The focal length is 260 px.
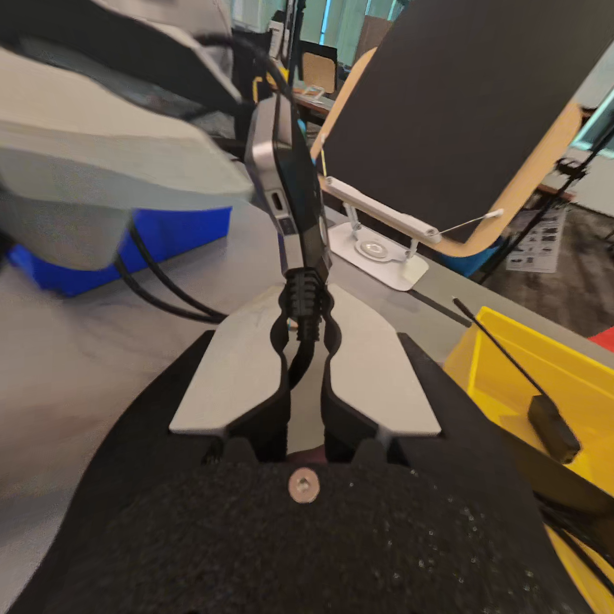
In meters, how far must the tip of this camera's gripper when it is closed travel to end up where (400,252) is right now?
0.505

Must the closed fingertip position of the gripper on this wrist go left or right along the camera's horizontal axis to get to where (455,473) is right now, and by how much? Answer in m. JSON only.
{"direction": "right", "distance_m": 0.032}

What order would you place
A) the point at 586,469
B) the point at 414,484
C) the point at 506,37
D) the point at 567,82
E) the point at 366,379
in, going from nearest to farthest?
the point at 414,484, the point at 366,379, the point at 586,469, the point at 567,82, the point at 506,37

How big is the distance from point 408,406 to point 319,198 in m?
0.090

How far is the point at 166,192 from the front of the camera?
68 mm

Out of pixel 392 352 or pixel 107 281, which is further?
pixel 107 281

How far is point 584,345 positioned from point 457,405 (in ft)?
2.109

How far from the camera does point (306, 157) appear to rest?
100 mm

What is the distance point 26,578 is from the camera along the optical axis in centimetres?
16.6

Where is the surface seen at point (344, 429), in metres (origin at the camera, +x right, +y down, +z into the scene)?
(0.010, 0.034, 0.071)

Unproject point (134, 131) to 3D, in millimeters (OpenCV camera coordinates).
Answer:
(-40, -41, 59)

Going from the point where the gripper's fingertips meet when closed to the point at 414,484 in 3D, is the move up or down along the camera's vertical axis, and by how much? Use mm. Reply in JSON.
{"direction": "down", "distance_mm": 44}

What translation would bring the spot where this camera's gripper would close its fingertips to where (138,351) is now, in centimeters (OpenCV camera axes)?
(-19.0, 6.0, 14.9)

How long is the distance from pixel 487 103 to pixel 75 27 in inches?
18.87

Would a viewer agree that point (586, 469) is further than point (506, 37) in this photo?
No

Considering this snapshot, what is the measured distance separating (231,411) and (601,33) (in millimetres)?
613

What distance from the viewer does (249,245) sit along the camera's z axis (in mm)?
491

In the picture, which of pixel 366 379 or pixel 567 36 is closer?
pixel 366 379

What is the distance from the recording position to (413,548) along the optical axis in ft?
0.137

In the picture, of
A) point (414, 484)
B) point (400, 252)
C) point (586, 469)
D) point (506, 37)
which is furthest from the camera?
point (400, 252)

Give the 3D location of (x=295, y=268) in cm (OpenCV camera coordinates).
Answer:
(-0.5, -1.7, 11.4)

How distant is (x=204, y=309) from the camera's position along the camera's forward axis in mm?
348

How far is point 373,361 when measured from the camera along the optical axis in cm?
8.1

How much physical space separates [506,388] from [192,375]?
1.337ft

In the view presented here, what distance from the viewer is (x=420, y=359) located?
8.3cm

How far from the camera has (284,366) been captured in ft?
0.262
